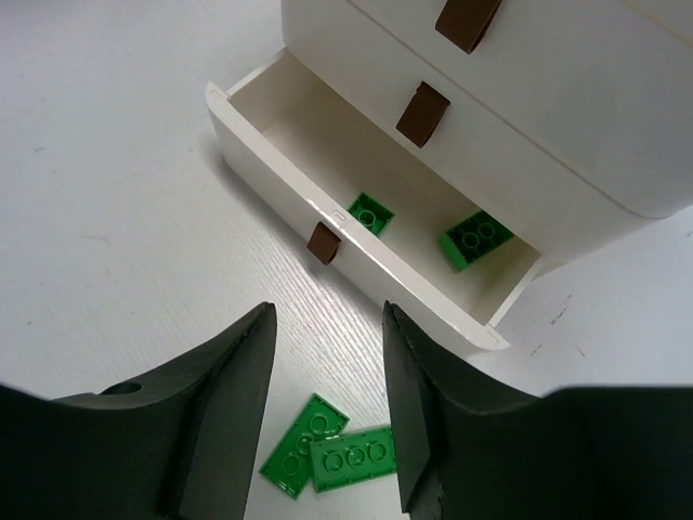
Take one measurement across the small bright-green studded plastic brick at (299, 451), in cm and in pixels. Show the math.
Actual size: about 6.3 cm
Edge pixels: (277, 486), (330, 405)
Apparent size = sqrt((330 - 277)^2 + (486 - 405)^2) = 97 px
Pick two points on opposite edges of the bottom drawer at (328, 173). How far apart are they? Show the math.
Actual size: about 23.8 cm
Edge pixels: (227, 92), (503, 314)
Apparent size = sqrt((503 - 227)^2 + (314 - 92)^2) = 354 px
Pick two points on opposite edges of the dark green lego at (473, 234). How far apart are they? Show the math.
Actual size: about 3.0 cm
Edge pixels: (464, 221), (485, 253)
Apparent size = sqrt((485 - 464)^2 + (253 - 221)^2) = 38 px
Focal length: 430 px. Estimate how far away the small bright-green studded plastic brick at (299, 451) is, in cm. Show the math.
Depth = focal length * actual size / apparent size = 430 * 6.3 / 97 = 27.9 cm
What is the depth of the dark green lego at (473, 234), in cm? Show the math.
Depth = focal length * actual size / apparent size = 430 * 3.0 / 38 = 33.9 cm
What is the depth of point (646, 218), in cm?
20.8
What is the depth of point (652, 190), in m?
0.192
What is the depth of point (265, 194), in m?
0.336
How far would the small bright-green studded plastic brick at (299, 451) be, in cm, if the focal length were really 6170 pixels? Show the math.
Depth = focal length * actual size / apparent size = 6170 * 6.3 / 97 = 400.7 cm
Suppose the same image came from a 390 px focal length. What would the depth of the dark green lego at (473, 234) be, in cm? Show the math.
Depth = focal length * actual size / apparent size = 390 * 3.0 / 38 = 30.8 cm
